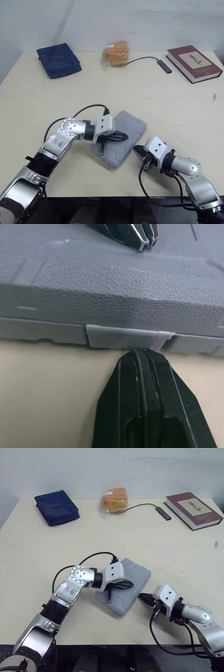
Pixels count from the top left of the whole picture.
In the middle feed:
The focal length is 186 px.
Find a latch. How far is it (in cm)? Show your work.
Location: (127, 337)
Edges: (87, 335), (164, 342)
Size in pixels = √((164 - 87)² + (342 - 335)²) = 77 px
Real size ≈ 3.6 cm
Distance from the camera = focal length × real size / size in pixels = 186 × 3.6 / 77 = 8.7 cm
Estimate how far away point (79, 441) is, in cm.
8.0
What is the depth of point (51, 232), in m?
0.080
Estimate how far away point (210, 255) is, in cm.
9.0
